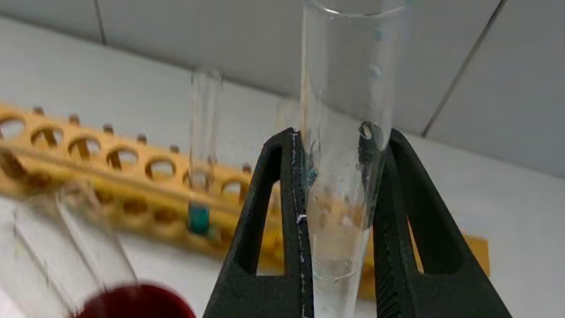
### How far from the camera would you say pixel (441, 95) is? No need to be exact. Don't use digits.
eighteen inches

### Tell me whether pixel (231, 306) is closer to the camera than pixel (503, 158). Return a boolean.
true

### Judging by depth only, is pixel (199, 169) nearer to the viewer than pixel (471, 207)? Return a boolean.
true

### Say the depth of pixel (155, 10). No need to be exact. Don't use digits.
nineteen inches

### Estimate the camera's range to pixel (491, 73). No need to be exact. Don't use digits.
seventeen inches

